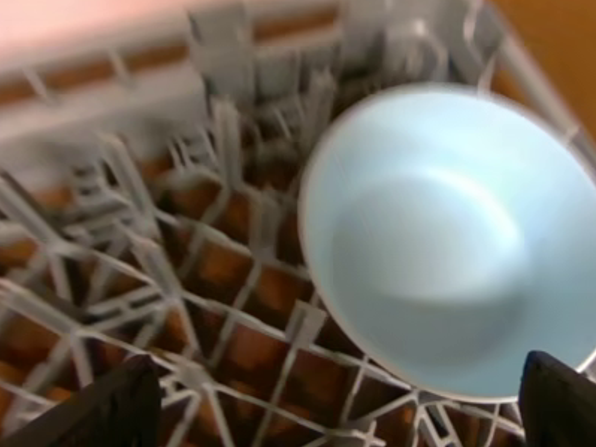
1. Has point <136, 214> got more than 40 centimetres of space between it and the camera?
No
2. Estimate depth: point <244, 145>. I need it in cm. Write numbers in words.
Thirty-two centimetres
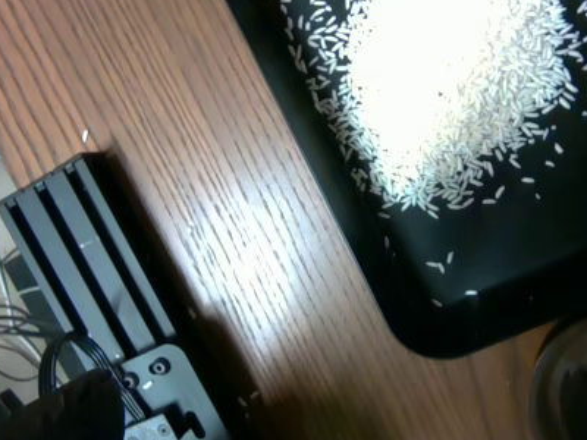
3. Has point <254, 213> got more than 12 centimetres of space between it and the camera?
Yes
4. Estimate depth: point <394, 28>. I need it in cm. Write numbers in words.
Twenty-two centimetres
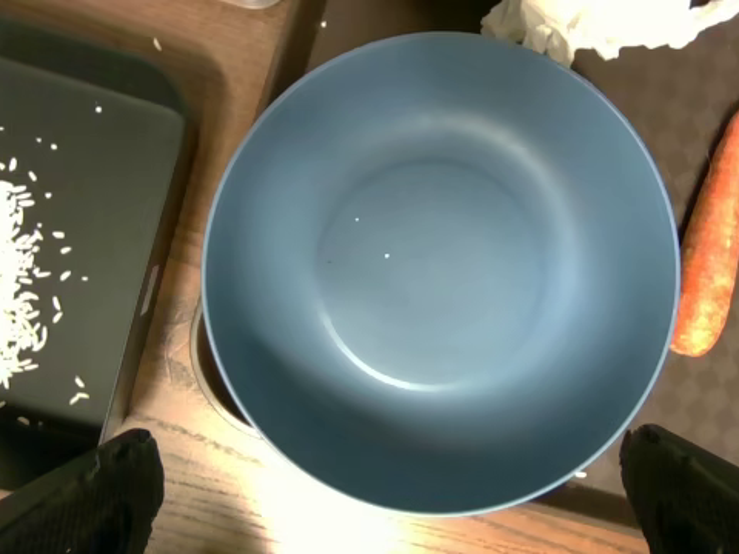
5. Has point <613, 437> got more than 12 centimetres of space between it and the camera?
Yes
6. Estimate depth: point <304, 225>. I need it in cm. Write numbers in words.
Twenty-four centimetres
